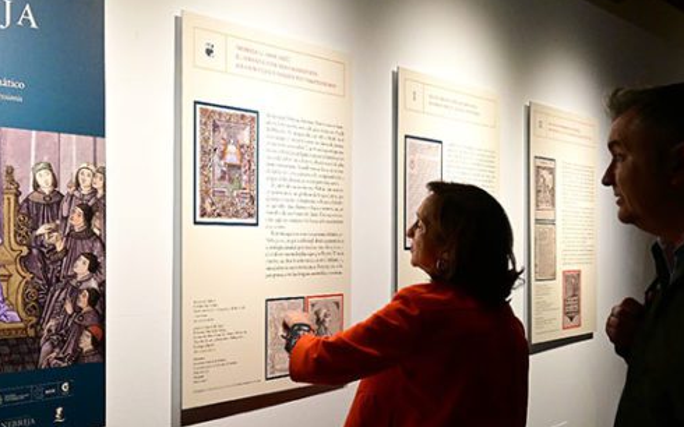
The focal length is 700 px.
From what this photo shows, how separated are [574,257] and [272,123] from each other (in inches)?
95.0

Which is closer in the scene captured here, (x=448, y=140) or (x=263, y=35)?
(x=263, y=35)

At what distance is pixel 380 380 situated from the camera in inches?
77.9

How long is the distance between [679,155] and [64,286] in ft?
4.78

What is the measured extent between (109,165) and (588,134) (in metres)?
3.19

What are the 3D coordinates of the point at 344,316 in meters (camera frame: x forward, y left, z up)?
(2.57, -0.01, -0.38)

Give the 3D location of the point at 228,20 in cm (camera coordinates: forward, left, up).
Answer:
(223, 37, 62)

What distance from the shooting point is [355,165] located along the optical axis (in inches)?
106

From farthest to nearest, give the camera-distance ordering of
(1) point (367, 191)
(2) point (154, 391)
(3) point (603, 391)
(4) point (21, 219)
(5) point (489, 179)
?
(3) point (603, 391) → (5) point (489, 179) → (1) point (367, 191) → (2) point (154, 391) → (4) point (21, 219)

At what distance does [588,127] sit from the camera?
4.28 m

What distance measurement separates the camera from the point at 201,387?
2067mm

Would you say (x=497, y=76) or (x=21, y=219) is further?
(x=497, y=76)

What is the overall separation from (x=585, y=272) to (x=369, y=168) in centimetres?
200

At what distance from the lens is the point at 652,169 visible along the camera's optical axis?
1.58 meters

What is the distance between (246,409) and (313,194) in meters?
0.76

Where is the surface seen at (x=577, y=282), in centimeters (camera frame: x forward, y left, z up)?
(410, -132, -39)

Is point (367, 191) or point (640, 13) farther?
point (640, 13)

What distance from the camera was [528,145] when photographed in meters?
3.74

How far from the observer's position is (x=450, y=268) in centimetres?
191

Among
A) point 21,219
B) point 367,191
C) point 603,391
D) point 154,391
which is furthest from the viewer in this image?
point 603,391

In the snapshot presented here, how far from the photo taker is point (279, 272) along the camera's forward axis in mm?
2321

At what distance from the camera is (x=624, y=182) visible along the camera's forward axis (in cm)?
163

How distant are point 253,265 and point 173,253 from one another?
296 millimetres
